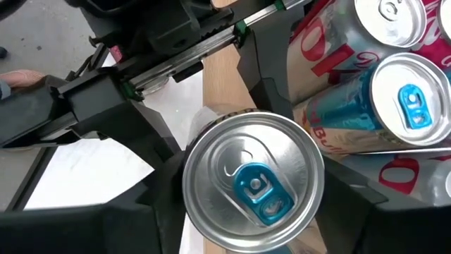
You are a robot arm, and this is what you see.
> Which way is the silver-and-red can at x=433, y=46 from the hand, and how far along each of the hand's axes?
0.136 metres to the right; 0.052 metres up; 0.072 metres forward
